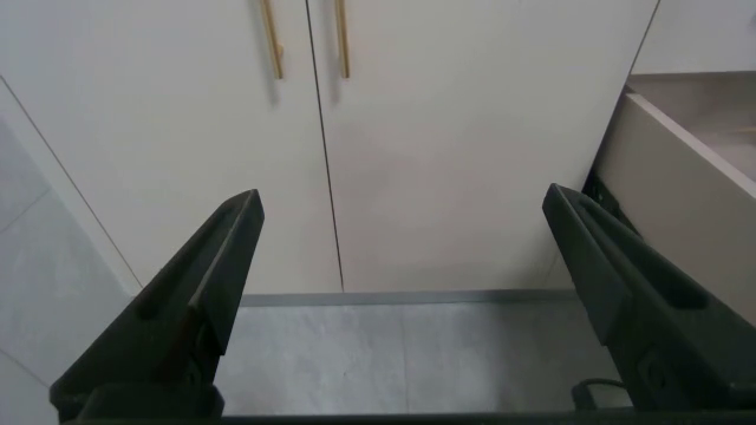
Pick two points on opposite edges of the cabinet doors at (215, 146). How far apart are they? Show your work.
Real size ~ 38.5 cm
Opposite edges: (50, 146), (323, 146)
Apparent size = 323 - 50 = 273 px
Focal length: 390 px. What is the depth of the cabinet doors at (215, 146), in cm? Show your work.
Distance = focal length * real size / apparent size = 390 * 38.5 / 273 = 55.0 cm
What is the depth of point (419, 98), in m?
0.503
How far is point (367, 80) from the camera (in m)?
0.486
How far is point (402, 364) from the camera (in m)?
0.761
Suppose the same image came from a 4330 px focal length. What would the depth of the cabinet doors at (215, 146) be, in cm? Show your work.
Distance = focal length * real size / apparent size = 4330 * 38.5 / 273 = 610.6 cm
